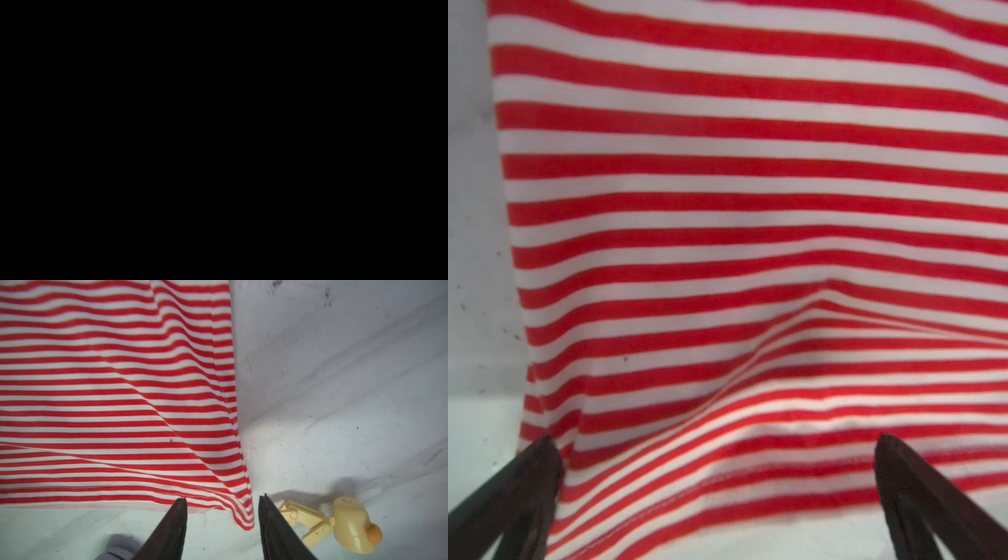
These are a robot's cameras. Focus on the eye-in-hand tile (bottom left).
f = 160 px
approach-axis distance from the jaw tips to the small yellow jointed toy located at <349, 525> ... 0.026 meters
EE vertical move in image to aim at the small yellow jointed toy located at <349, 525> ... down
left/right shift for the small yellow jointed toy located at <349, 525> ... right by 0.117 meters
